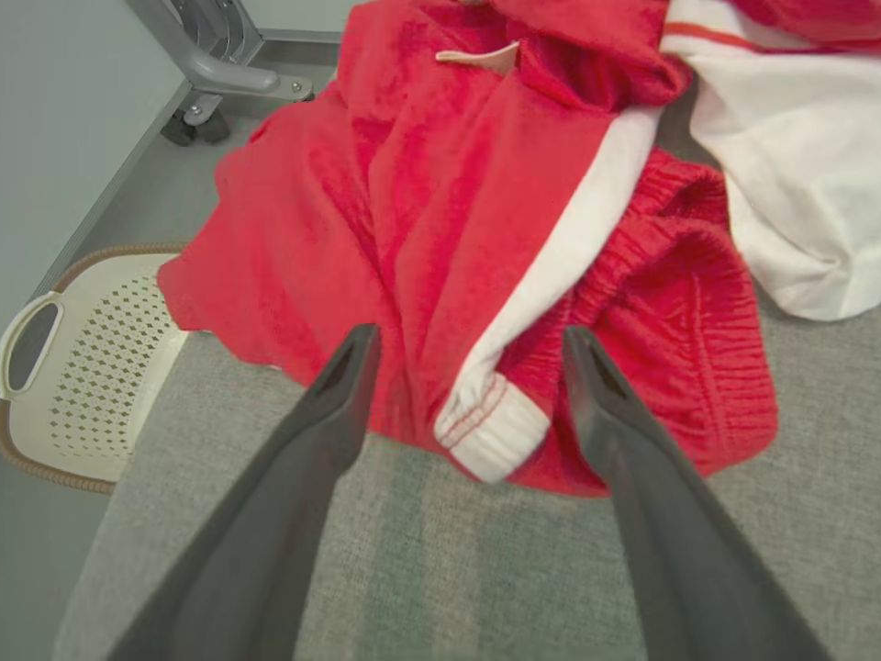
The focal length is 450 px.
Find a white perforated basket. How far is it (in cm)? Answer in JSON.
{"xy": [92, 368], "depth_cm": 51.4}
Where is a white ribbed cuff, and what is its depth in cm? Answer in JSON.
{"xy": [496, 431], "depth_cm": 9.6}
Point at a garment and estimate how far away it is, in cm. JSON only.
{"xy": [257, 266], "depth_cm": 16.9}
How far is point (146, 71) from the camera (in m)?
0.632
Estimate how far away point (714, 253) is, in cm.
11.4
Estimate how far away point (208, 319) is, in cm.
17.8
